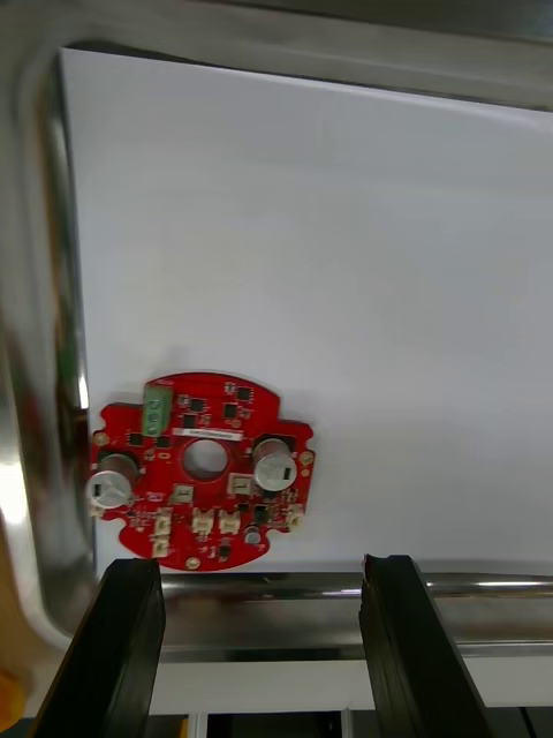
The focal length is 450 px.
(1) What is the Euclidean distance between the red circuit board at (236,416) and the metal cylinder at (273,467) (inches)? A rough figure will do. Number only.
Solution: 1
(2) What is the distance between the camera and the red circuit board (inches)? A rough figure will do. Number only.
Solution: 7
